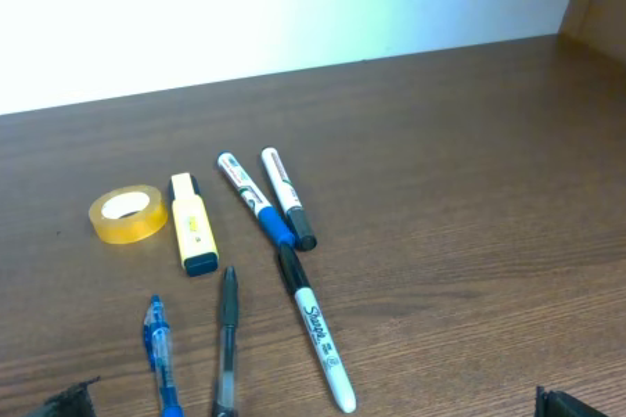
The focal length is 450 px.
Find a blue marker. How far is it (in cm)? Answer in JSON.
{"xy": [274, 227], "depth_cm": 33.9}
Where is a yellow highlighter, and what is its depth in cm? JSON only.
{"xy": [198, 250], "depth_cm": 32.2}
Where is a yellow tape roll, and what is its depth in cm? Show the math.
Location: (126, 214)
Edges: (95, 228), (160, 200)
Apparent size = √((160 - 95)² + (228 - 200)²) = 71 px
Real size ≈ 5.3 cm
Depth = focal length · real size / apparent size = 450 · 5.3 / 71 = 33.6 cm
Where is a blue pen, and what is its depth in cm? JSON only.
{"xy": [158, 334], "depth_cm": 27.5}
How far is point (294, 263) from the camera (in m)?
0.311
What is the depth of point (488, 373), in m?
0.257
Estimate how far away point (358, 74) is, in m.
0.580
